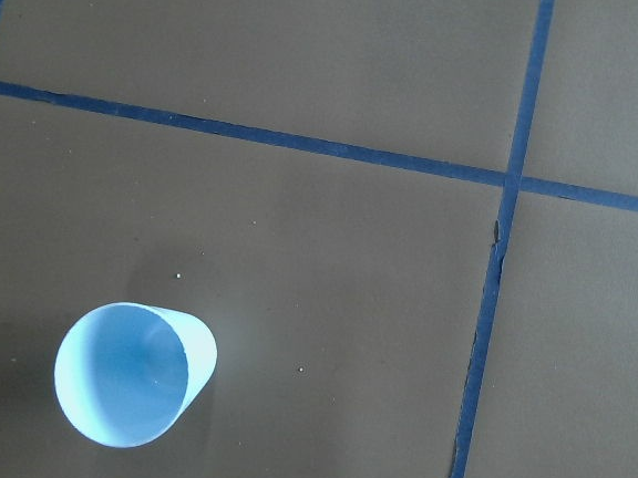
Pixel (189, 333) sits 30 centimeters from the camera.
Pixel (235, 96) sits 37 centimeters from the camera.
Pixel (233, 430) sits 35 centimeters from the camera.
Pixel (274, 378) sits 35 centimeters from the camera.
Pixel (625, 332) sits 33 centimeters from the camera.
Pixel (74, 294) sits 37 centimeters from the camera.
